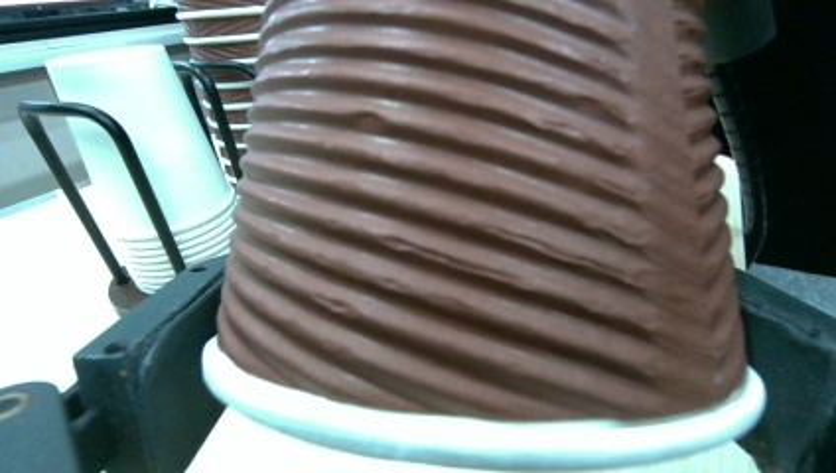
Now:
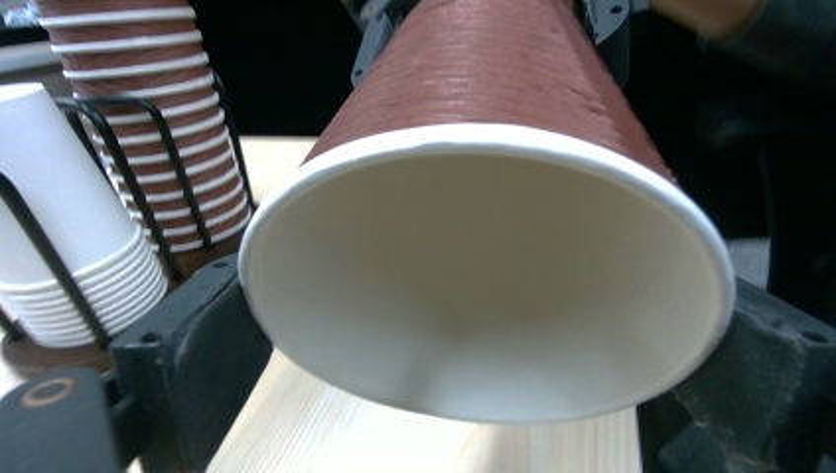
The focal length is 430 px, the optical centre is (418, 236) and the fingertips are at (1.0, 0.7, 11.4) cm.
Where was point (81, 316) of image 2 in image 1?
[174, 268]
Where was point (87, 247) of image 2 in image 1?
[186, 205]
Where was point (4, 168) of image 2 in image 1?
[124, 123]
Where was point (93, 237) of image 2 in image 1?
[192, 196]
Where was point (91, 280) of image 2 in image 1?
[186, 236]
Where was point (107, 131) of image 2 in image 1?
[214, 95]
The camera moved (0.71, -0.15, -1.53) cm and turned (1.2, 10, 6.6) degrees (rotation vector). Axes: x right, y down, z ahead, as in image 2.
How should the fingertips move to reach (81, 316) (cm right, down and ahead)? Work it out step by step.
In image 1: (174, 268)
Lens distortion: small, but the shift is too small to rely on once the turn is undone
Depth ~ 22.7 cm
Right of the camera ~ -18.0 cm
Down from the camera ~ 4.3 cm
Offset = (right, down, depth) - fingertips = (-18.0, 4.3, 22.7) - (1.0, 0.7, 11.4) = (-19.0, 3.6, 11.3) cm
If I closed now, would that point be between the fingertips? no
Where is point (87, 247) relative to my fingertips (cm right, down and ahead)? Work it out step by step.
In image 1: (186, 205)
Lens distortion: small, but the shift is too small to rely on once the turn is undone
Depth ~ 22.7 cm
Right of the camera ~ -17.7 cm
Down from the camera ~ 0.6 cm
Offset = (right, down, depth) - fingertips = (-17.7, 0.6, 22.7) - (1.0, 0.7, 11.4) = (-18.7, -0.1, 11.3) cm
If I closed now, would that point be between the fingertips? no
